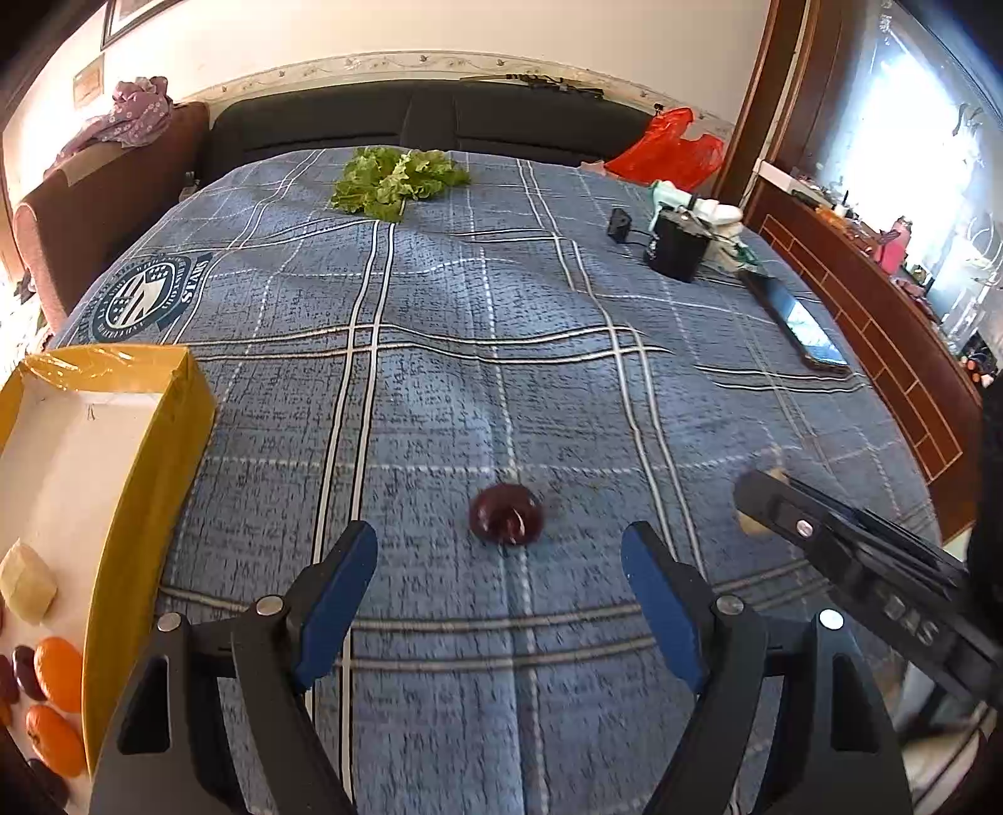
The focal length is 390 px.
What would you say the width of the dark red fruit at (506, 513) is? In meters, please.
0.027
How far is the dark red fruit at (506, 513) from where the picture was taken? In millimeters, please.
138
